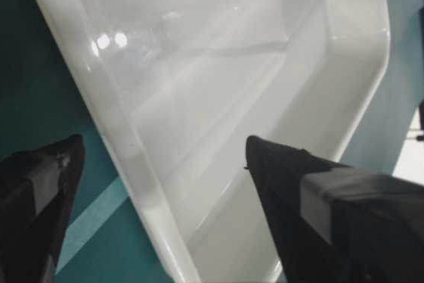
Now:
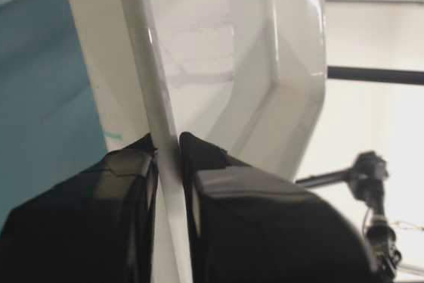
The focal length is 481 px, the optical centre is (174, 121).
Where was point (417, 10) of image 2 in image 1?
out of view
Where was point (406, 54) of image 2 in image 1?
out of view
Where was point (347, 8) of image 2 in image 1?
out of view
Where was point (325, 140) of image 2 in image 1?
out of view
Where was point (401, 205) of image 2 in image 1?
out of view
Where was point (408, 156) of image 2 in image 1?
out of view
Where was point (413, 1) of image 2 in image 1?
out of view
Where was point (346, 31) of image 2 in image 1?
out of view
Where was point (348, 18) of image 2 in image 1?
out of view
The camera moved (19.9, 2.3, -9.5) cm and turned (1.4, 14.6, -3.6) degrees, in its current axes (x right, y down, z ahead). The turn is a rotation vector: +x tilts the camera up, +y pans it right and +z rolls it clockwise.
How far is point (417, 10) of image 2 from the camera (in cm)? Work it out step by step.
Same point in image 1: out of view, so can't triangulate
Estimated depth ≈ 111.0 cm
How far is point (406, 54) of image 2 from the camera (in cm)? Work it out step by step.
Same point in image 1: out of view, so can't triangulate
Estimated depth ≈ 117.1 cm
